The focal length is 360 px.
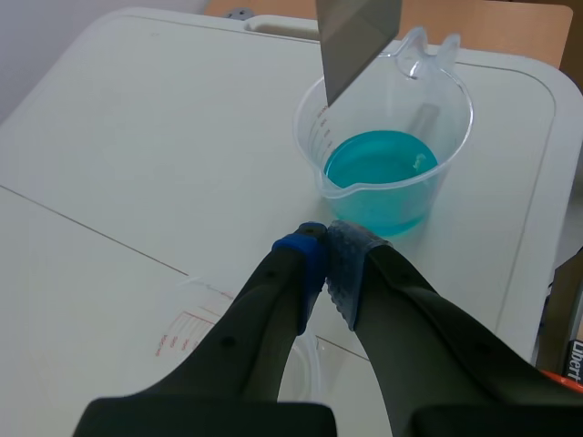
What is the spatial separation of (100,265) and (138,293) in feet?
0.162

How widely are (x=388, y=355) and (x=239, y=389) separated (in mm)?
48

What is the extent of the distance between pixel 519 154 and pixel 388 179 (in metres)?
0.097

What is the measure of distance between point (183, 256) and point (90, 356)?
10.0 cm

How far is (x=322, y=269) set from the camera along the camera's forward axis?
12.1cm

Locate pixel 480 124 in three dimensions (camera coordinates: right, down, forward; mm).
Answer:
(144, -79, 275)

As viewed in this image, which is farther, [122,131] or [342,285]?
[122,131]

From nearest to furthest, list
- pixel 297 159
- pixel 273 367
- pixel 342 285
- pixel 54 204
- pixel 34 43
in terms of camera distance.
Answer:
pixel 273 367
pixel 342 285
pixel 297 159
pixel 54 204
pixel 34 43

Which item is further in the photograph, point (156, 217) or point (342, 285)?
point (156, 217)

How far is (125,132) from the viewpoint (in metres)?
0.364

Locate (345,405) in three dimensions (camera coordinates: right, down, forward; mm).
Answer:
(31, 108, 214)

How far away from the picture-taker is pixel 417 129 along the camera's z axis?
0.278 metres

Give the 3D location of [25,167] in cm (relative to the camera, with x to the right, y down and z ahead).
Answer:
(-28.5, -6.3, 37.6)

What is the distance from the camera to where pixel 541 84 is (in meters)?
0.278

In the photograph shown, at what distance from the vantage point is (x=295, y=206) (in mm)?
282

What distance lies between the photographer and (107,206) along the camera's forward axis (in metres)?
0.327

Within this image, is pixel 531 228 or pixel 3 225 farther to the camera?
pixel 3 225

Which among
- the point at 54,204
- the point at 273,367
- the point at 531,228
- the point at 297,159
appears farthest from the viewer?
the point at 54,204

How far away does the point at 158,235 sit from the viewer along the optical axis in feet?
0.987

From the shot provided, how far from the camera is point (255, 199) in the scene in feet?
0.964

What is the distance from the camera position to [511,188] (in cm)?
24.8

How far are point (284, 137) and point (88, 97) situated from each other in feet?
0.820

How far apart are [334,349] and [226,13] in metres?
0.723
